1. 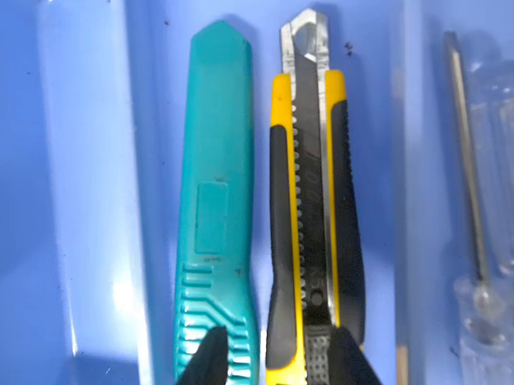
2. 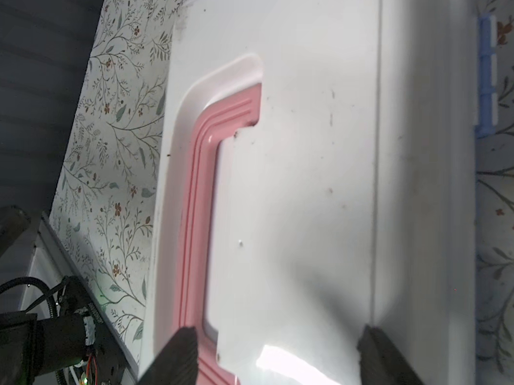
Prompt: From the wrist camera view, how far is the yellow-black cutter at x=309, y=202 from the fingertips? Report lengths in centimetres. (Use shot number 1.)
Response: Roughly 4.7 centimetres.

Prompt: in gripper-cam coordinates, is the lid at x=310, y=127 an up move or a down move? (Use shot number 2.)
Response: Up.

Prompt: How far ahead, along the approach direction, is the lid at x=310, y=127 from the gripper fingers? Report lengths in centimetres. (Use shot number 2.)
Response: Roughly 4.9 centimetres.

